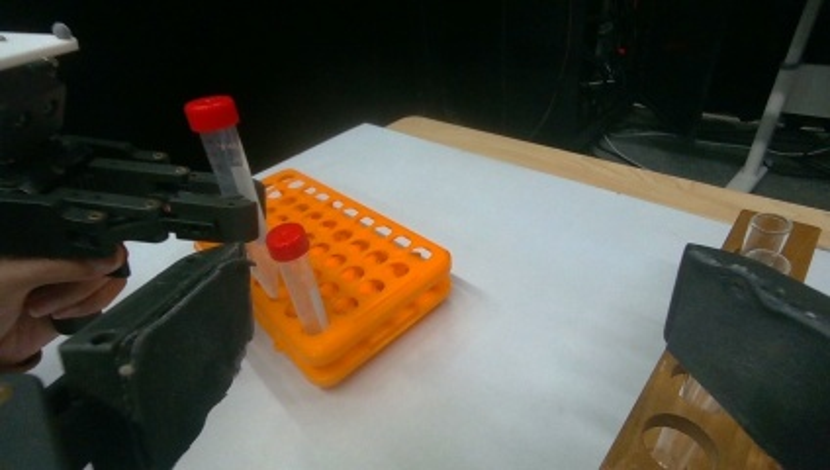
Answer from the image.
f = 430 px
the orange rack at 382,269 depth value ... 0.30 metres
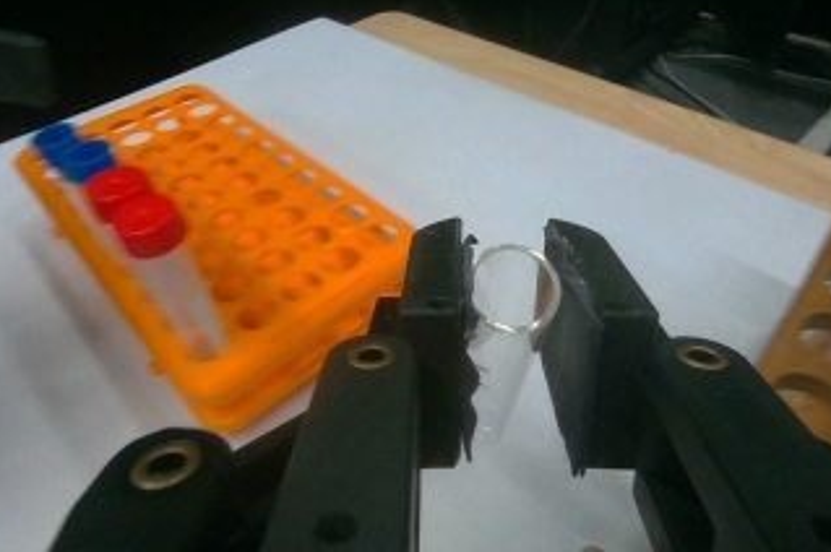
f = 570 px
the orange rack depth value ... 0.27 metres
